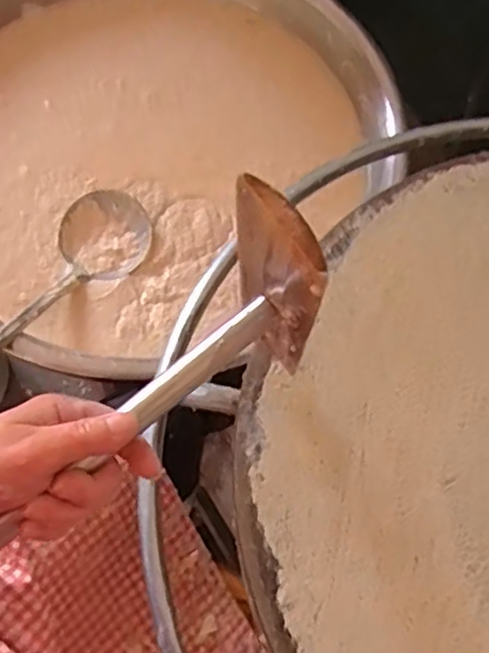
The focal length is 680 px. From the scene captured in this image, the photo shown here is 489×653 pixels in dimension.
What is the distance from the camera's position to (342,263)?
565mm

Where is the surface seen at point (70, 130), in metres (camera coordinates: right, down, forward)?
(-0.218, -0.244, 0.858)

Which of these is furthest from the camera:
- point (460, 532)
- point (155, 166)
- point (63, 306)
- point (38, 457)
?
point (155, 166)

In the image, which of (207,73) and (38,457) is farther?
(207,73)

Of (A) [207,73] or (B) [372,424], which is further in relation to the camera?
(A) [207,73]

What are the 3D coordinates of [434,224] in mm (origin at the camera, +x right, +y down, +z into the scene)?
(155, -83, 592)

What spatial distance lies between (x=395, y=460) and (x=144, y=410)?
223 millimetres

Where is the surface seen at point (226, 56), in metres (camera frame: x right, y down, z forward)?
(-0.026, -0.341, 0.905)

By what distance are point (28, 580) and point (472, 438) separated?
34.6 centimetres

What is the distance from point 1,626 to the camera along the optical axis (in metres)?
0.471

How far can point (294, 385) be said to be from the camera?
518 millimetres

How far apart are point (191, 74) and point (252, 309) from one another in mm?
604

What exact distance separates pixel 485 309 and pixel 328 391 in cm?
14.8

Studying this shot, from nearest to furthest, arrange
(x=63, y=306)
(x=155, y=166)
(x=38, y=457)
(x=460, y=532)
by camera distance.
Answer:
(x=38, y=457) → (x=460, y=532) → (x=63, y=306) → (x=155, y=166)

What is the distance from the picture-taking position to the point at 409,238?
583 millimetres

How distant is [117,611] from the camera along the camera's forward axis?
56.0 cm

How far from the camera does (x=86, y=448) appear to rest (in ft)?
1.114

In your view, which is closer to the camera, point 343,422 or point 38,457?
point 38,457

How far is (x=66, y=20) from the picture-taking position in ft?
2.954

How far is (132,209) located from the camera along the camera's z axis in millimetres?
815

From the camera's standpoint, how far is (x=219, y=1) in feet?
2.970

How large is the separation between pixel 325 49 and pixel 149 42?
22.2 centimetres

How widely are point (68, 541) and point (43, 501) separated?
0.680 ft
